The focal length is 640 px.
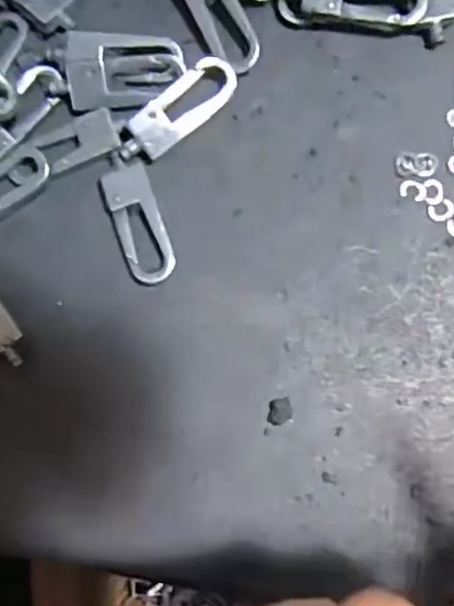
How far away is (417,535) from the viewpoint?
0.639ft

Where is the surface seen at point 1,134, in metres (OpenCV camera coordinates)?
(-0.074, -0.055, 0.211)

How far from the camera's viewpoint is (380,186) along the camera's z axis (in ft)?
0.69

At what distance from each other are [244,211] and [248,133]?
0.03m

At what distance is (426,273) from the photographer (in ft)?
0.67

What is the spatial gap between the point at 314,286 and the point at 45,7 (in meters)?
0.13

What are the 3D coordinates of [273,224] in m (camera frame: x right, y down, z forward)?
(0.015, -0.025, 0.210)

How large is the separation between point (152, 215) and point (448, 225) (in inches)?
3.69

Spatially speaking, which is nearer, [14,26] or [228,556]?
[228,556]

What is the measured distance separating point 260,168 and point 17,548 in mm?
146

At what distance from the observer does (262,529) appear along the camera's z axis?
0.20 m

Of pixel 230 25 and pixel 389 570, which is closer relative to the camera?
pixel 389 570

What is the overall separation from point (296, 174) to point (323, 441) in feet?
0.28

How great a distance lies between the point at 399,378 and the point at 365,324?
0.02 m

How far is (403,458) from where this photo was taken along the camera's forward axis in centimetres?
19.8

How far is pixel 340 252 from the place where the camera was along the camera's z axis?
20.8cm

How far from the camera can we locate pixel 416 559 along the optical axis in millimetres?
193

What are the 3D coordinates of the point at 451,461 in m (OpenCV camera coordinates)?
(0.069, 0.049, 0.199)

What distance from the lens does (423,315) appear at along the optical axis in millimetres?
204

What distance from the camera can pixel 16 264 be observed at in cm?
20.9

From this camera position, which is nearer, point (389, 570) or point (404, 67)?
point (389, 570)
